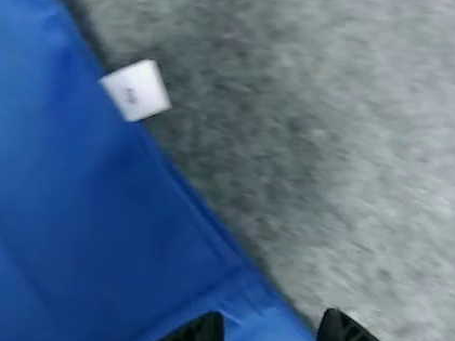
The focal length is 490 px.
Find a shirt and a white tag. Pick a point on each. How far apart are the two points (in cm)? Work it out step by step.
Shirt: at (72, 251), depth ≈ 15.4 cm
White tag: at (134, 90), depth ≈ 16.0 cm
Gap across the image ≈ 5.6 cm
Depth gap = 16.0 - 15.4 = 0.6 cm
Total distance = √(gap across the image² + depth gap²) = √(5.6² + 0.6²) = 5.6 cm
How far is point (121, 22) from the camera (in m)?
0.16
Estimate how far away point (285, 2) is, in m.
0.17
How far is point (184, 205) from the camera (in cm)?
15.8
